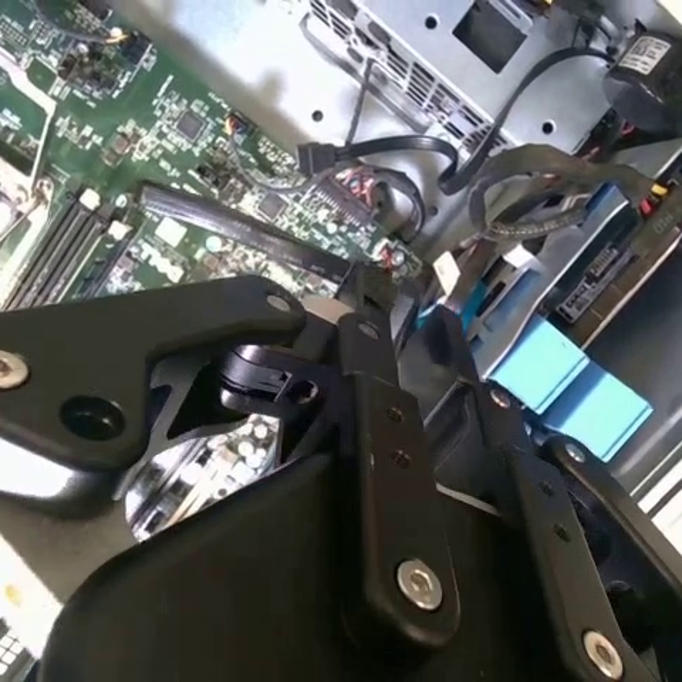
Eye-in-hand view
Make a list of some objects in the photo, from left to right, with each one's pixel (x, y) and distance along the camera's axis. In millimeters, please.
1. black cable: [179, 205], 171 mm
2. black cable: [314, 158], 275 mm
3. black cable: [318, 46], 297 mm
4. black cable: [397, 181], 294 mm
5. black cable: [482, 253], 218 mm
6. black cable: [520, 230], 191 mm
7. black cable: [560, 171], 136 mm

